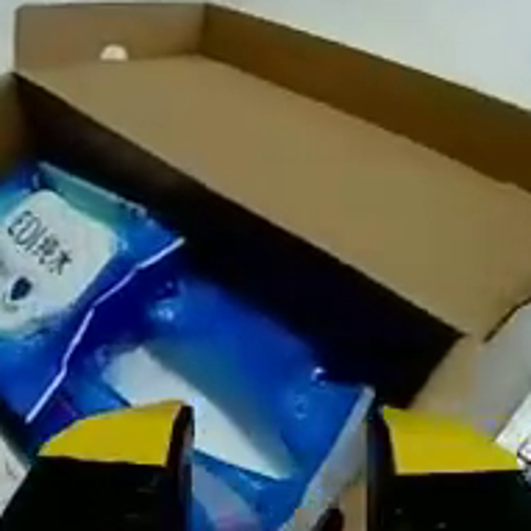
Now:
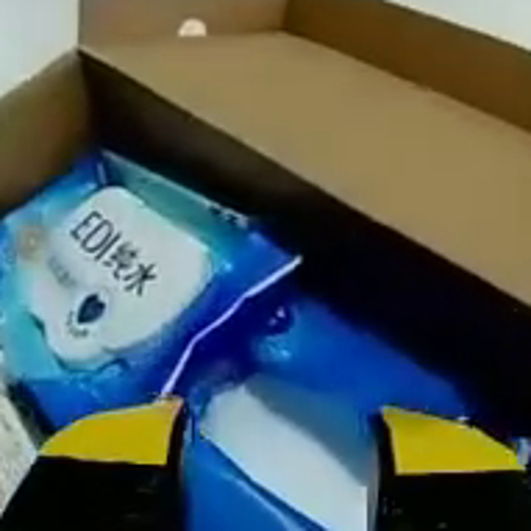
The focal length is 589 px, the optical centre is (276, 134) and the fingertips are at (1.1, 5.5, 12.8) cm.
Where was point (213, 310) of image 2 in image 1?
[111, 280]
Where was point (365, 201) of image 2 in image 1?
[244, 196]
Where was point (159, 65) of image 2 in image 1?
[83, 85]
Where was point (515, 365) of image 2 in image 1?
[356, 326]
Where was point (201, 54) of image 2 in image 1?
[120, 75]
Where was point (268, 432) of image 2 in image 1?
[161, 384]
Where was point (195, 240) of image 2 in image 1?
[104, 228]
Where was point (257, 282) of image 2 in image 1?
[148, 257]
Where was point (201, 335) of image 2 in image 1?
[101, 299]
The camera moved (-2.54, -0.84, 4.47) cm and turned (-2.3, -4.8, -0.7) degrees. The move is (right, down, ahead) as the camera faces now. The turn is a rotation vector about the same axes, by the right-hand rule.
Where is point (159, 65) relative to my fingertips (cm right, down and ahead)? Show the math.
In image 1: (83, 85)
Lens distortion: too large to triangulate
Estimated depth: about 28.1 cm
Right of the camera: about -5.7 cm
Down from the camera: about -3.4 cm
From the fingertips = (right, down, depth) - fingertips = (-5.7, -3.4, 28.1) - (1.1, 5.5, 12.8) = (-6.8, -8.9, 15.3) cm
Between the fingers? no
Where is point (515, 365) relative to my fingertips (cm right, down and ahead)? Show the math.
In image 1: (356, 326)
Lens distortion: too large to triangulate
Estimated depth: about 14.5 cm
Right of the camera: about 6.6 cm
Down from the camera: about 6.4 cm
From the fingertips = (right, down, depth) - fingertips = (6.6, 6.4, 14.5) - (1.1, 5.5, 12.8) = (5.5, 0.9, 1.7) cm
Between the fingers? no
